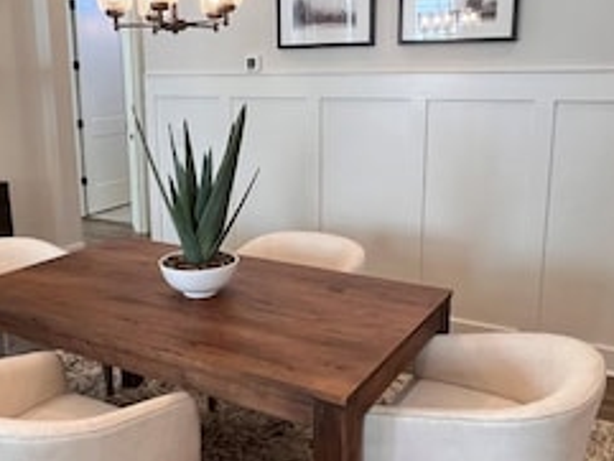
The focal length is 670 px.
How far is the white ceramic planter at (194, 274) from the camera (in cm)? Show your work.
Edges: (159, 270), (236, 270)
Physical span ~ 23.1 cm
Span in pixels = 236 - 159 = 77 px
Distance = focal length * physical span / span in pixels = 670 * 23.1 / 77 = 201.0 cm
